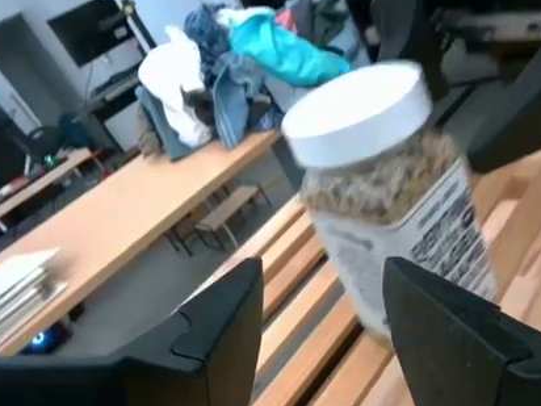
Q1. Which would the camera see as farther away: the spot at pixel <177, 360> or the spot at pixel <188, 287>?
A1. It would be the spot at pixel <188, 287>.

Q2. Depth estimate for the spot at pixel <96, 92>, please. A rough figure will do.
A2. Roughly 286cm from the viewpoint.

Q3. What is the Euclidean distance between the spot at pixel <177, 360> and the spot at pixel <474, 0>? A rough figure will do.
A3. Best guess: 21cm.

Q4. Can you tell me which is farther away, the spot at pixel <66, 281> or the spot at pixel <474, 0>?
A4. The more distant is the spot at pixel <66, 281>.

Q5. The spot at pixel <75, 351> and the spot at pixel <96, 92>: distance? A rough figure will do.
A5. approx 164cm

